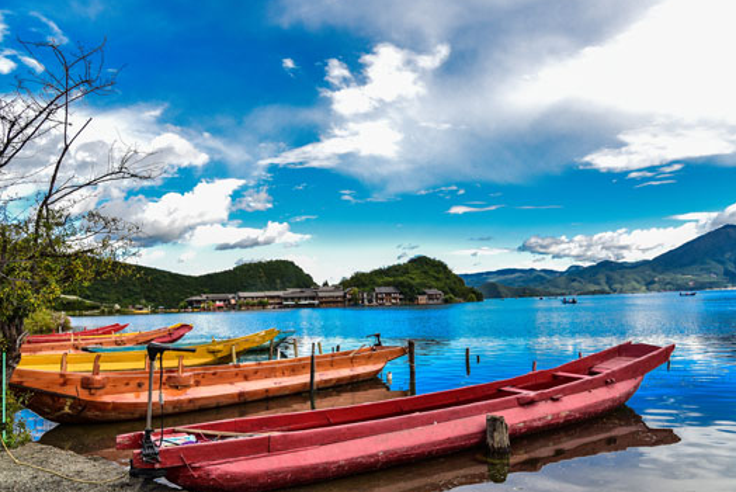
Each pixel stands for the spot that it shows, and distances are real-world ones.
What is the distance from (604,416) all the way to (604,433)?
1.81m

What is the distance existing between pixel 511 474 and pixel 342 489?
4.31 m

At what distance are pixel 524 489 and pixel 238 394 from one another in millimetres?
12598

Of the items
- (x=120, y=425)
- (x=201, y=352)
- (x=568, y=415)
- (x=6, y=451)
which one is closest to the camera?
(x=6, y=451)

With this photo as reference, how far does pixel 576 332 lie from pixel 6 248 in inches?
2245

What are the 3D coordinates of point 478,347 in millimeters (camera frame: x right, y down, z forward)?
(10264, 9501, 43761)

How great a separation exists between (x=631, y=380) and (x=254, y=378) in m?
14.8

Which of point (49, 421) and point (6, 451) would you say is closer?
point (6, 451)

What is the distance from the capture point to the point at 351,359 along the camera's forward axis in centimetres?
2492

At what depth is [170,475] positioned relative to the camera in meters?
9.06

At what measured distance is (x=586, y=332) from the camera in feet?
183

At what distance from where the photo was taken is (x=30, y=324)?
3811 centimetres

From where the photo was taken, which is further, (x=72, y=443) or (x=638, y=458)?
(x=72, y=443)

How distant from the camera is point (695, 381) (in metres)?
24.4

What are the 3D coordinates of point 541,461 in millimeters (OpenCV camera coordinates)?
(4618, 5744, 12435)

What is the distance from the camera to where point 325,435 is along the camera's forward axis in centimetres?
1057

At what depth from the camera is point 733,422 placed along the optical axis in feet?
54.2

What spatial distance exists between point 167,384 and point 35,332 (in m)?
42.0

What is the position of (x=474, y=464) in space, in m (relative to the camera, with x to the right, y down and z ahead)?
(2.73, 5.62, 12.04)

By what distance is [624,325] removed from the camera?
212ft

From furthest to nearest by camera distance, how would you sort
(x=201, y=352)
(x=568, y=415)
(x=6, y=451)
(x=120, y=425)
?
(x=201, y=352) > (x=120, y=425) > (x=568, y=415) > (x=6, y=451)

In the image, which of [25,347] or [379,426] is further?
[25,347]

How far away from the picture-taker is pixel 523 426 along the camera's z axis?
13.4 metres
